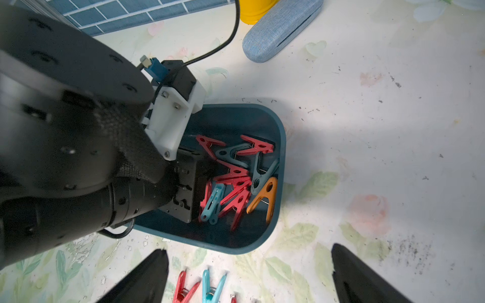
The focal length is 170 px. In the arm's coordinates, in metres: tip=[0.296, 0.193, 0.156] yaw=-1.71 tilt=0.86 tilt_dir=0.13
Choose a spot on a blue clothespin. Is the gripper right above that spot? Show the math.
Blue clothespin: at (211, 210)
Going straight down, the gripper lands at: (277, 237)
Error right in the image ≈ -0.086 m
Error up in the image ≈ 0.030 m
Image right, in the arm's axes = (cos(yaw), sin(yaw)) = (cos(-1.71), sin(-1.71)) = (-0.139, -0.990)
Image up, in the arm's axes = (-sin(yaw), cos(yaw)) = (0.990, -0.139)
Move = error right · image right + error up · image up = -0.086 · (-0.139, -0.990) + 0.030 · (0.990, -0.139) = (0.042, 0.081) m
Target = tip + move = (0.296, 0.193) + (0.042, 0.081) = (0.338, 0.274) m
Distance to move = √(0.042² + 0.081²) = 0.091 m
Lined up (within 0.02 m)? 0.091 ≥ 0.02, so no
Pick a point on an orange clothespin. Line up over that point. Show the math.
Orange clothespin: at (268, 192)
Going straight down, the gripper lands at: (277, 237)
Error right in the image ≈ -0.007 m
Error up in the image ≈ 0.054 m
Image right, in the arm's axes = (cos(yaw), sin(yaw)) = (cos(-1.71), sin(-1.71)) = (-0.139, -0.990)
Image up, in the arm's axes = (-sin(yaw), cos(yaw)) = (0.990, -0.139)
Move = error right · image right + error up · image up = -0.007 · (-0.139, -0.990) + 0.054 · (0.990, -0.139) = (0.054, -0.001) m
Target = tip + move = (0.296, 0.193) + (0.054, -0.001) = (0.350, 0.192) m
Distance to move = √(0.054² + (-0.001)²) = 0.054 m
Lined up before the move (within 0.02 m)? 0.054 ≥ 0.02, so no
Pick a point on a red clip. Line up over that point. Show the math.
Red clip: at (261, 146)
Going straight down, the gripper lands at: (277, 237)
Error right in the image ≈ -0.016 m
Error up in the image ≈ 0.119 m
Image right, in the arm's axes = (cos(yaw), sin(yaw)) = (cos(-1.71), sin(-1.71)) = (-0.139, -0.990)
Image up, in the arm's axes = (-sin(yaw), cos(yaw)) = (0.990, -0.139)
Move = error right · image right + error up · image up = -0.016 · (-0.139, -0.990) + 0.119 · (0.990, -0.139) = (0.120, -0.001) m
Target = tip + move = (0.296, 0.193) + (0.120, -0.001) = (0.416, 0.192) m
Distance to move = √(0.120² + (-0.001)²) = 0.120 m
Lined up before the move (within 0.02 m)? 0.120 ≥ 0.02, so no
